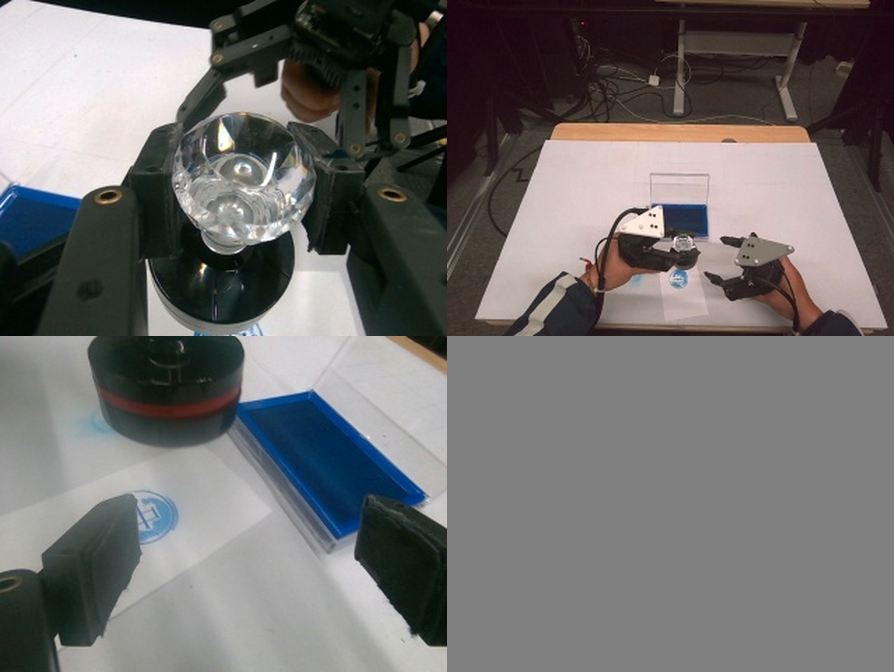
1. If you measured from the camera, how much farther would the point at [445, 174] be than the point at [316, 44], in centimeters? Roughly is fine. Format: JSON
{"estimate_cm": 25}
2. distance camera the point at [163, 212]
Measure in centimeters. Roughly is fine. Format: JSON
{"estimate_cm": 8}
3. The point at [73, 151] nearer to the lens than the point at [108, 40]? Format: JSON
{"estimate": true}
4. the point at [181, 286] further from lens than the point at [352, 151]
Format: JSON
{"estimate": false}
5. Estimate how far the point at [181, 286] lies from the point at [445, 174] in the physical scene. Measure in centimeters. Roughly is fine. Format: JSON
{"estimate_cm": 46}
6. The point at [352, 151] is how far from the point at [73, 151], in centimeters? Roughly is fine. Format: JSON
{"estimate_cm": 23}
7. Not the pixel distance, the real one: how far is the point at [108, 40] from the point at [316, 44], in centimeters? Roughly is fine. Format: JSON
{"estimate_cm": 34}
